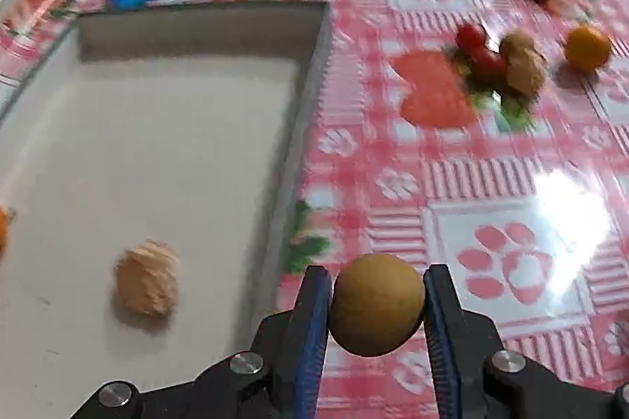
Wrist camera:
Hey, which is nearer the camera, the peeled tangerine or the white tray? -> The peeled tangerine is in front.
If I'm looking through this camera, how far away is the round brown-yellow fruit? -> It's about 100 mm away.
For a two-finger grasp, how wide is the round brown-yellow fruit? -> Looks like 22 mm.
